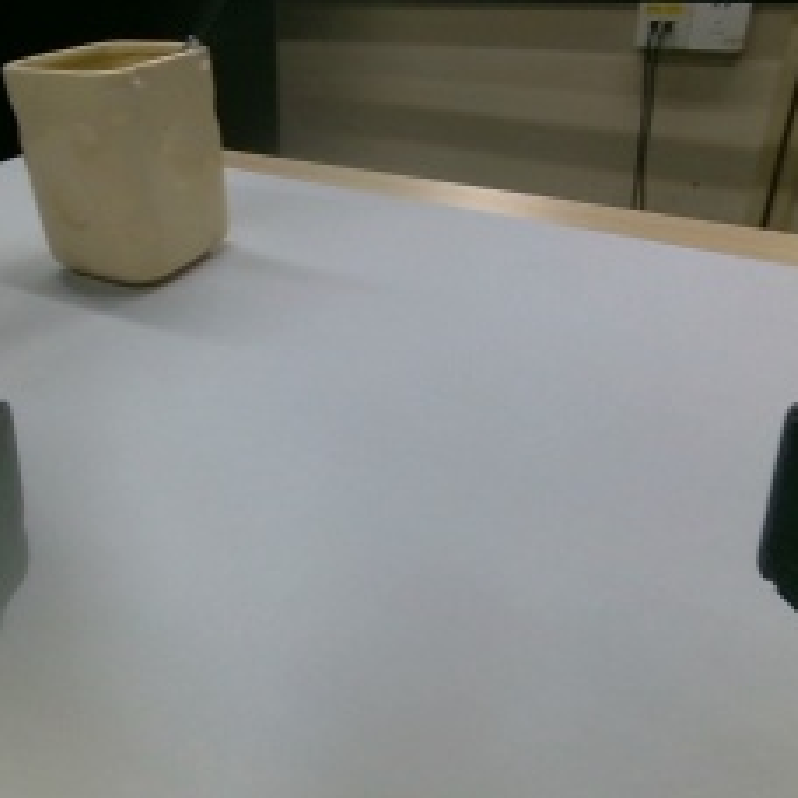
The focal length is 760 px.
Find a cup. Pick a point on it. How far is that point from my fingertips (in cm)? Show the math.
Where the fingertips would meet: at (380, 421), depth ≈ 11.2 cm
Cup: at (113, 99), depth ≈ 34.1 cm
Forward = object depth − fingertip depth = 34.1 − 11.2 = 22.9 cm
Right of the fingertips ≈ -10.2 cm
Down from the fingertips ≈ -13.1 cm
Distance = √(forward² + right² + down²) = √(22.9² + (-10.2)² + (-13.1)²) = 28.3 cm
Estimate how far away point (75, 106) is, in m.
0.346
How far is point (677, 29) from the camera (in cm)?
126.9
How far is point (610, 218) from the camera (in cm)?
49.5
